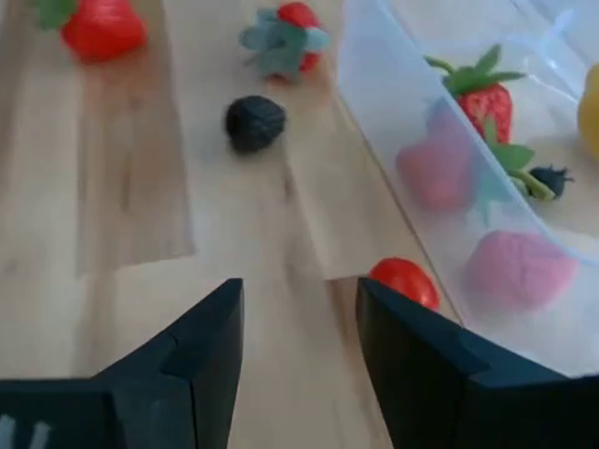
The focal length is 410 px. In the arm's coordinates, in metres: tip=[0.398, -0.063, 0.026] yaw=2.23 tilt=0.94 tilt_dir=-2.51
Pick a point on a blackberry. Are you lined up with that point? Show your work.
Blackberry: pixel (255, 114)
Going straight down, the gripper lands at: (292, 337)
Gap right in the picture: about -0.016 m
Gap up in the picture: about 0.084 m
Picture right, in the arm's axes = (cos(yaw), sin(yaw)) = (cos(2.23), sin(2.23)) = (-0.612, 0.790)
Picture up, in the arm's axes = (-sin(yaw), cos(yaw)) = (-0.790, -0.612)
Move = gap right * picture right + gap up * picture up = -0.016 * (-0.612, 0.790) + 0.084 * (-0.790, -0.612) = (-0.057, -0.064) m
New position = tip + move = (0.398, -0.063) + (-0.057, -0.064) = (0.341, -0.127) m
Distance to move = sqrt((-0.057)^2 + (-0.064)^2) = 0.086 m
Lined up (within 0.02 m)? 0.086 >= 0.02, so no
